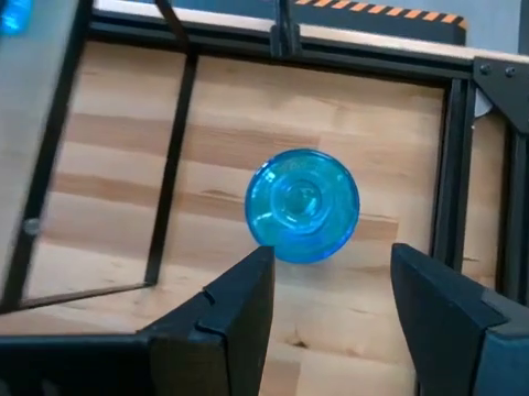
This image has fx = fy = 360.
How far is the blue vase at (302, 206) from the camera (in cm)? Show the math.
True size ≈ 6.9 cm
Edge pixels: (262, 166), (342, 246)
Size in the image = √((342 − 262)² + (246 − 166)²) = 113 px
Distance = focal length × true size ÷ size in the image = 360 × 6.9 ÷ 113 = 22.0 cm
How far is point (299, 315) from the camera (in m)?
0.281
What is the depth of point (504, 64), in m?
0.287
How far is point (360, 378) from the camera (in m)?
0.273
